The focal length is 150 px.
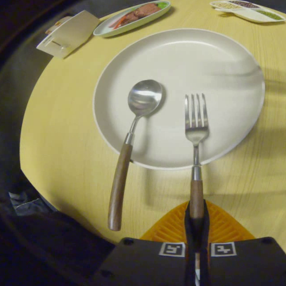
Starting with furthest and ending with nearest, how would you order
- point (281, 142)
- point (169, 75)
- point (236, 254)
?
point (169, 75)
point (281, 142)
point (236, 254)

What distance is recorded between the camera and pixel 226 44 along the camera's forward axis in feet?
0.425

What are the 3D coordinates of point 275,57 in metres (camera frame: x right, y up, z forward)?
(0.174, 0.160, 0.113)

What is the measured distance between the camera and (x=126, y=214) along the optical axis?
0.196 m

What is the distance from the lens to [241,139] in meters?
0.107

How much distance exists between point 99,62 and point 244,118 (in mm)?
287

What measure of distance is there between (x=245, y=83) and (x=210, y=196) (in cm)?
16.1

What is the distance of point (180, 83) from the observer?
167 millimetres

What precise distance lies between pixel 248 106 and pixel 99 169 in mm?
218

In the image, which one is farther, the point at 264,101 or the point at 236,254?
the point at 264,101

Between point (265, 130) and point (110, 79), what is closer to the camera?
point (265, 130)

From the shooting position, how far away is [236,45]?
117 mm

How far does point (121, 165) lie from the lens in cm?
14.0

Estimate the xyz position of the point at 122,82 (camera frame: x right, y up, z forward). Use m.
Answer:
(-0.036, 0.099, 0.198)

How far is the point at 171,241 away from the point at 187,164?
85mm

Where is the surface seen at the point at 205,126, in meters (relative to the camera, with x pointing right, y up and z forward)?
(0.065, 0.022, 0.143)

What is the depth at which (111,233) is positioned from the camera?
212mm

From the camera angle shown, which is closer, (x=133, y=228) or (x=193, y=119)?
(x=193, y=119)

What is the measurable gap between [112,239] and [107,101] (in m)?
0.263

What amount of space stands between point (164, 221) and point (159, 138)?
106mm

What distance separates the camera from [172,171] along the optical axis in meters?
0.167

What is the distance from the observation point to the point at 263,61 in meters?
0.122

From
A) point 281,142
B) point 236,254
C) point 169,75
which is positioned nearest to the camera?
point 236,254
